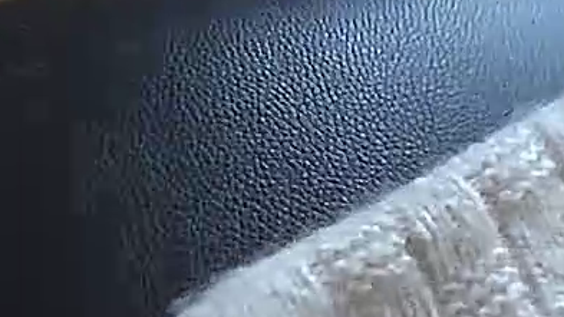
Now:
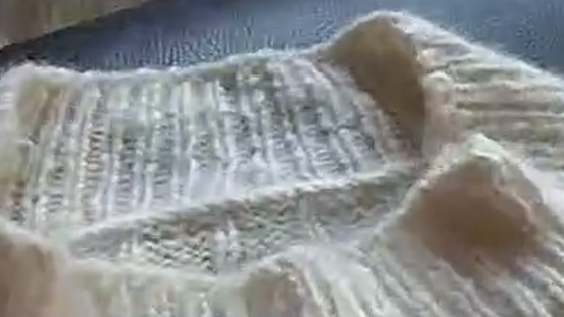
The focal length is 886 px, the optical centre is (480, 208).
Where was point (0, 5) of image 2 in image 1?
out of view
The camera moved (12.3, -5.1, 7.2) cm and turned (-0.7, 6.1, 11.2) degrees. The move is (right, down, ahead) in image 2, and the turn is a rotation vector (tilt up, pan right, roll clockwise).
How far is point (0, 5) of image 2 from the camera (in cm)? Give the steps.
Match in image 1: out of view, so can't triangulate
Depth by eye ≈ 41.1 cm
